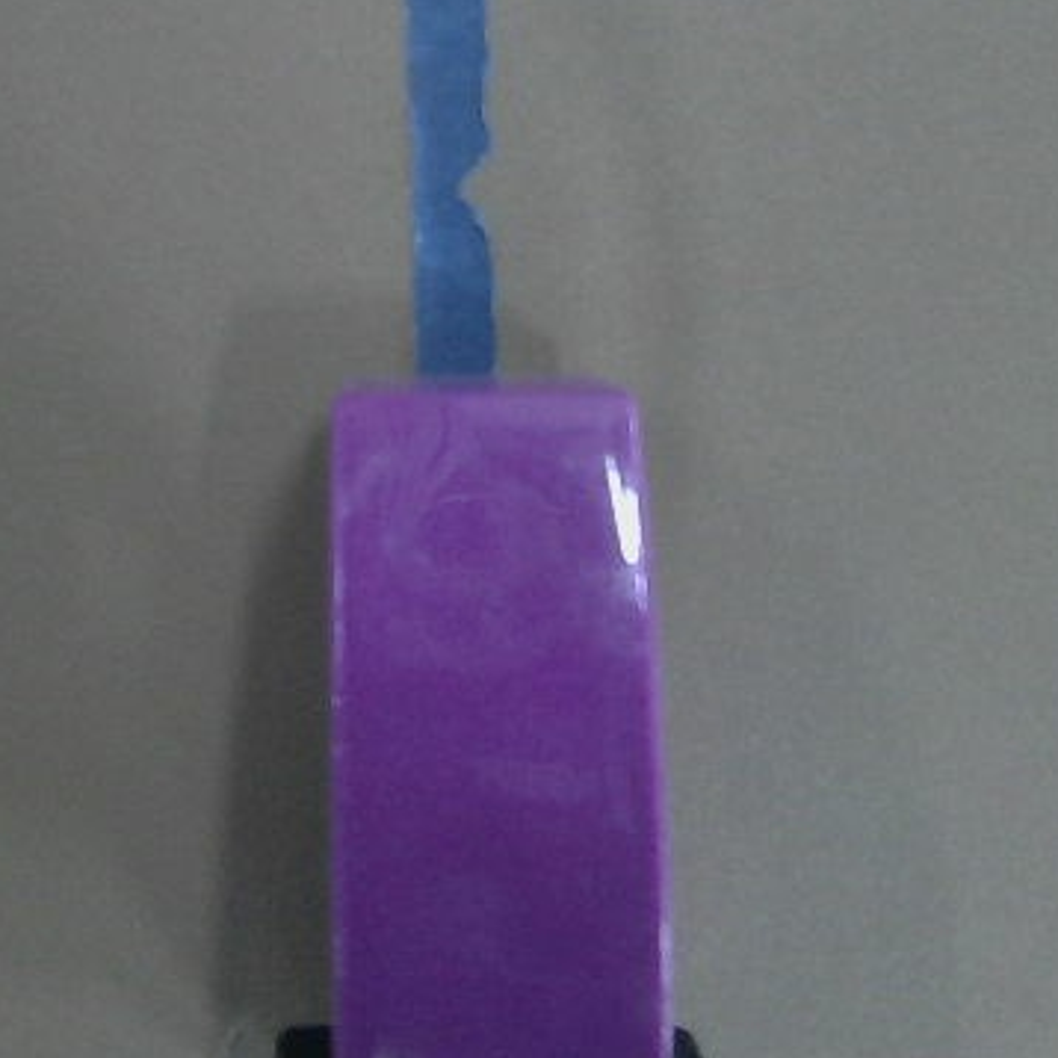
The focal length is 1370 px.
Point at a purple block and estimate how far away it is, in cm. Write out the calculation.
Position in the image: (503, 935)
Edge pixels: (336, 728), (655, 726)
Size in the image = √((655 − 336)² + (728 − 726)²) = 319 px
Real size ≈ 3.1 cm
Distance from the camera = focal length × real size / size in the image = 1370 × 3.1 / 319 = 13.3 cm
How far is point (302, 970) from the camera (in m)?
0.166
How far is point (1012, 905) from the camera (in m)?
0.172
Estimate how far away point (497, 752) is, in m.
0.133
